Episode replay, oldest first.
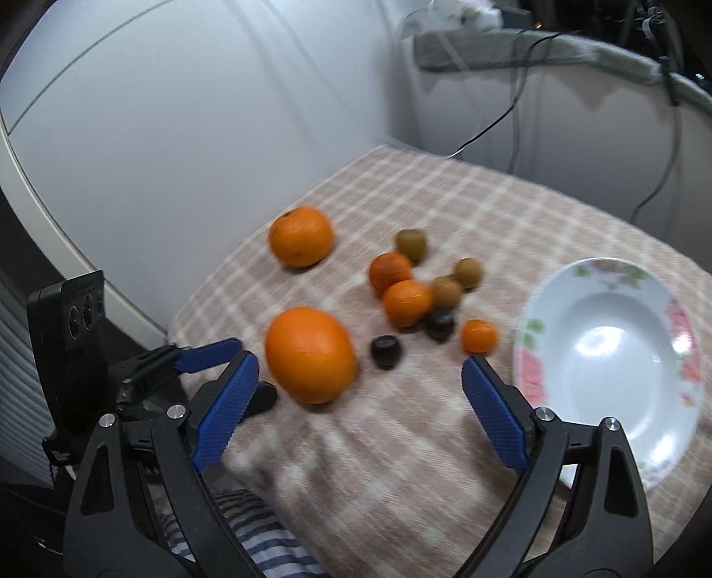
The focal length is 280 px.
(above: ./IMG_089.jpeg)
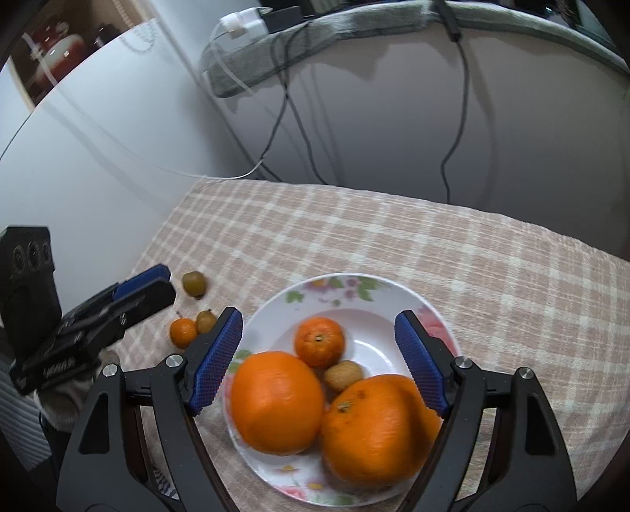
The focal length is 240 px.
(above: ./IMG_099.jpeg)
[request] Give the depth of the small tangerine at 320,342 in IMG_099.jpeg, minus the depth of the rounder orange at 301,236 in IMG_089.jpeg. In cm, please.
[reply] -11 cm
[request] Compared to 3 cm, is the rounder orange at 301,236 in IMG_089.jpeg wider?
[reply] Yes
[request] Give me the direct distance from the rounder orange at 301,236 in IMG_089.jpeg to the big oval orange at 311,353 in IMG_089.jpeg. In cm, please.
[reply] 14 cm
